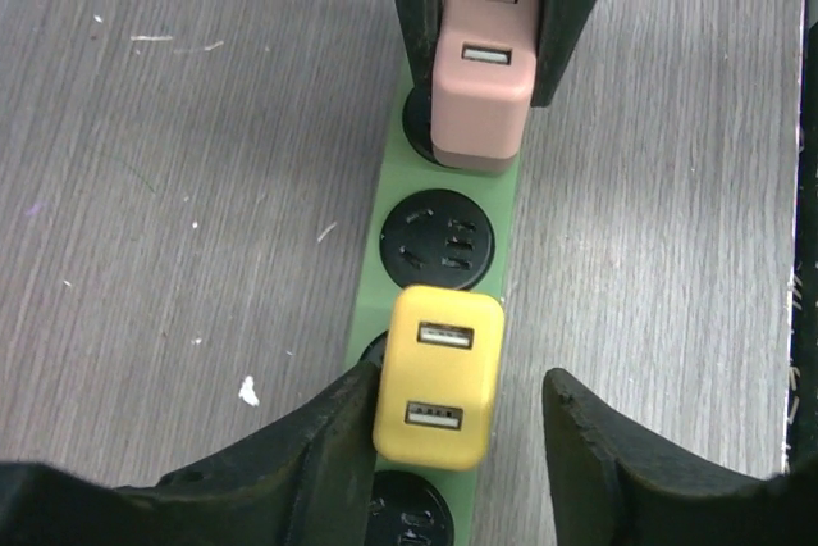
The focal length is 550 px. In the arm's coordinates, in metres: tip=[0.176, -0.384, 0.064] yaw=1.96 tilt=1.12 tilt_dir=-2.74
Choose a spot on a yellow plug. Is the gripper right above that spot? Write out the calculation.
Yellow plug: at (444, 336)
Spot straight below the gripper: (460, 377)
Offset right in the image ≈ -0.002 m
Offset up in the image ≈ 0.006 m
Image right, in the arm's axes = (cos(yaw), sin(yaw)) = (cos(1.96), sin(1.96)) = (-0.379, 0.925)
Image up, in the arm's axes = (-sin(yaw), cos(yaw)) = (-0.925, -0.379)
Move = offset right * image right + offset up * image up = -0.002 * (-0.379, 0.925) + 0.006 * (-0.925, -0.379) = (-0.005, -0.004) m
Goal = tip + move = (0.176, -0.384) + (-0.005, -0.004) = (0.171, -0.388) m
Length of the move = sqrt((-0.005)^2 + (-0.004)^2) = 0.006 m
Lined up (within 0.02 m)? 0.006 < 0.02, so yes
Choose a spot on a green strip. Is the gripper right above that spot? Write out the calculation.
Green strip: at (411, 173)
Spot straight below the gripper: (460, 377)
Offset right in the image ≈ -0.016 m
Offset up in the image ≈ 0.068 m
Image right, in the arm's axes = (cos(yaw), sin(yaw)) = (cos(1.96), sin(1.96)) = (-0.379, 0.925)
Image up, in the arm's axes = (-sin(yaw), cos(yaw)) = (-0.925, -0.379)
Move = offset right * image right + offset up * image up = -0.016 * (-0.379, 0.925) + 0.068 * (-0.925, -0.379) = (-0.057, -0.041) m
Goal = tip + move = (0.176, -0.384) + (-0.057, -0.041) = (0.119, -0.425) m
Length of the move = sqrt((-0.057)^2 + (-0.041)^2) = 0.070 m
Lined up (within 0.02 m)? 0.070 >= 0.02, so no
